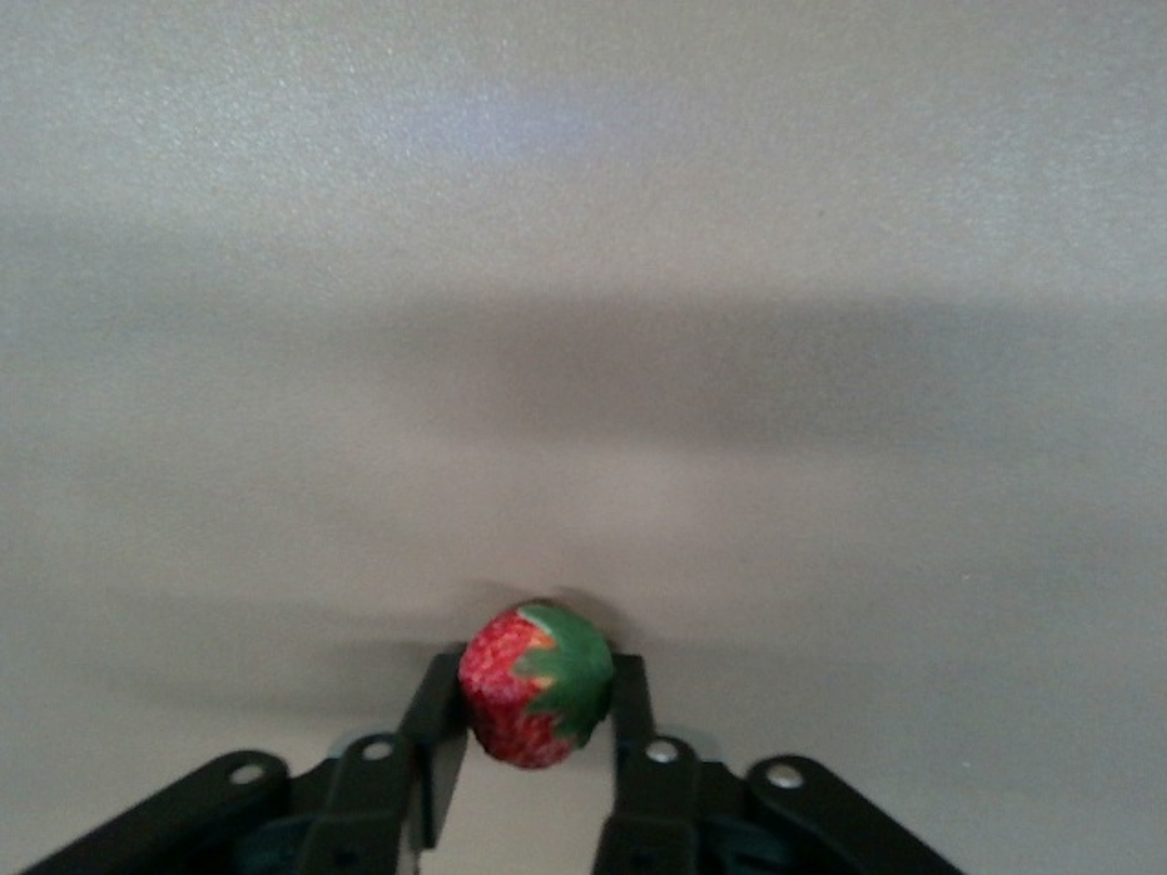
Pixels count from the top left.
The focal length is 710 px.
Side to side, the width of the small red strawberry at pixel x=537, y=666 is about 3 centimetres.
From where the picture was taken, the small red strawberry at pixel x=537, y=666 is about 14 centimetres away.
